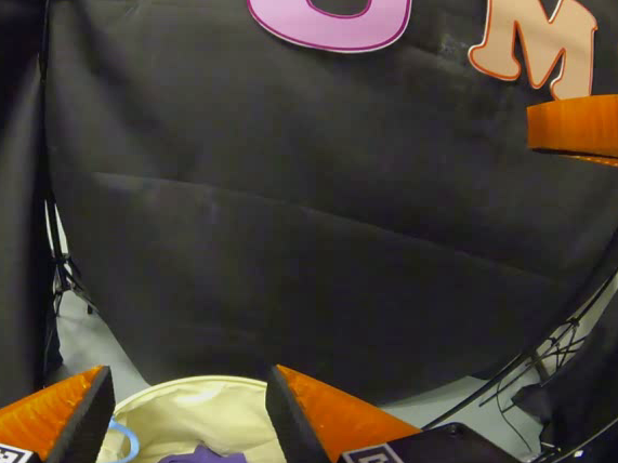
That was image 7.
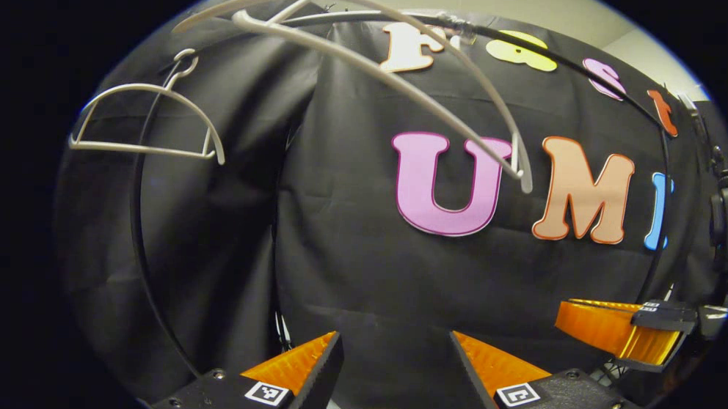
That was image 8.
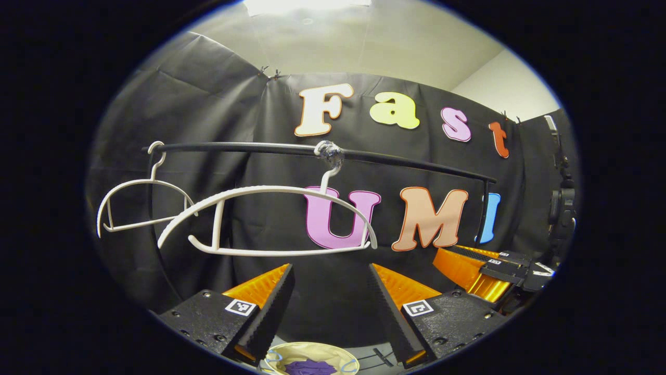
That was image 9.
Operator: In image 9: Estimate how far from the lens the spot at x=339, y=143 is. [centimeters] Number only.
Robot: 66.3
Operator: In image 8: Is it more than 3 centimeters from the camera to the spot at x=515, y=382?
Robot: Yes.
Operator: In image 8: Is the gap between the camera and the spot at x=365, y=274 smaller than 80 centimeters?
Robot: Yes.
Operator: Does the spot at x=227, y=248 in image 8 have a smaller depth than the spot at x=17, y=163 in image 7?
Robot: No.
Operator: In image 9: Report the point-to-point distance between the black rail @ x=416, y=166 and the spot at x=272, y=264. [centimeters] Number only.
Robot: 66.7
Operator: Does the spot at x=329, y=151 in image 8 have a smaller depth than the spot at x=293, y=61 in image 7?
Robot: No.
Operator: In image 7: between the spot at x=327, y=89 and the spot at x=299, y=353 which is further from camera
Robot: spot at x=299, y=353
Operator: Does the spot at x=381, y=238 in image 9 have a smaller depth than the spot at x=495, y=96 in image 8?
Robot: No.
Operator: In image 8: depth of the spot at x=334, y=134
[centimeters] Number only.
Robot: 67.0
